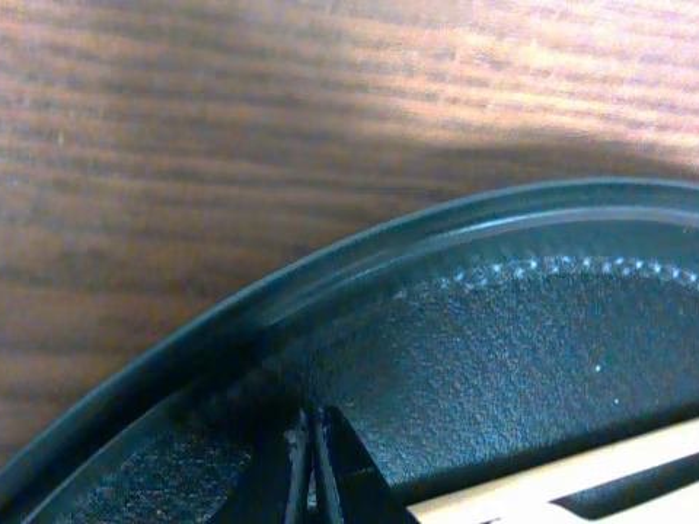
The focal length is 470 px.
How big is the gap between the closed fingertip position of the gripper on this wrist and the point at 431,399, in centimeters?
3.1

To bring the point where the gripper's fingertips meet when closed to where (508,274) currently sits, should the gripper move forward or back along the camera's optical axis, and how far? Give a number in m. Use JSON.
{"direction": "forward", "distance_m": 0.022}

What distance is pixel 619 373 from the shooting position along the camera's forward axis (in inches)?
5.03

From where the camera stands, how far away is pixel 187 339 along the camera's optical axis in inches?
3.63

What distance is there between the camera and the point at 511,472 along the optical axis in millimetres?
117

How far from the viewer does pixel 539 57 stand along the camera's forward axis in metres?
0.127

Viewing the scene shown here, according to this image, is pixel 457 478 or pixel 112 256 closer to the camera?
pixel 112 256

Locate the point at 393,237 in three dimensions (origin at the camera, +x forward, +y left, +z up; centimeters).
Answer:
(10.8, -1.0, 0.5)

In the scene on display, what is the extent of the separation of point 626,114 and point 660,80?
1.7 centimetres

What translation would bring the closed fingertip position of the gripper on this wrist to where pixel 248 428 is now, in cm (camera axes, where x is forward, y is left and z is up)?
(0.1, 1.2, -0.1)

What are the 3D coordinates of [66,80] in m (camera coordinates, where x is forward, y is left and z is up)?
(0.087, 0.055, 0.035)

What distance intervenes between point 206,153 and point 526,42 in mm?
88

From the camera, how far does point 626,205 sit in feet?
0.420

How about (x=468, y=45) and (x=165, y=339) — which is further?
(x=468, y=45)

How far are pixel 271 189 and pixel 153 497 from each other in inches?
2.61

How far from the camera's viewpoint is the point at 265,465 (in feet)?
0.219

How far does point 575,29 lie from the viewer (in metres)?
0.132

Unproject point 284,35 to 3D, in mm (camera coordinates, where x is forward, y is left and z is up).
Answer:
(103, 14, 50)

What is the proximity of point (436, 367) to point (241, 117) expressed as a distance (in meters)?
0.070

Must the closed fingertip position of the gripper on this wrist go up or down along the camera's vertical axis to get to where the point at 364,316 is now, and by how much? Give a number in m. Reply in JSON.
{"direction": "up", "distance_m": 0.022}

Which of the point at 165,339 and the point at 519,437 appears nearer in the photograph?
the point at 165,339

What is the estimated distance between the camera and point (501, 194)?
0.391 ft

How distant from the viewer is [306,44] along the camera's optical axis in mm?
105
